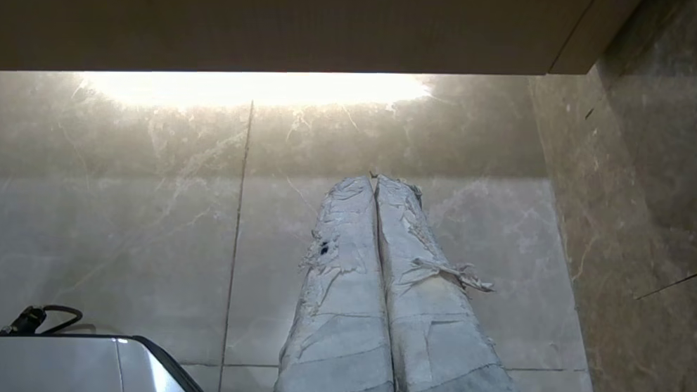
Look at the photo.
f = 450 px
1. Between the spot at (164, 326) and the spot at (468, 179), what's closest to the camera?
The spot at (164, 326).
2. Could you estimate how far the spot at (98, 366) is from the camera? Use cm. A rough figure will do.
43 cm.
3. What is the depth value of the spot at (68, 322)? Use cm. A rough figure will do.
67 cm.
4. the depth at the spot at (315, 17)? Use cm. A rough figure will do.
58 cm.
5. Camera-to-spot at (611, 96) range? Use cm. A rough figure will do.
65 cm.
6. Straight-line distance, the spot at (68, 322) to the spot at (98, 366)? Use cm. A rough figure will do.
30 cm.
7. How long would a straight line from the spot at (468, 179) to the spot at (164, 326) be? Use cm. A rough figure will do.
56 cm.
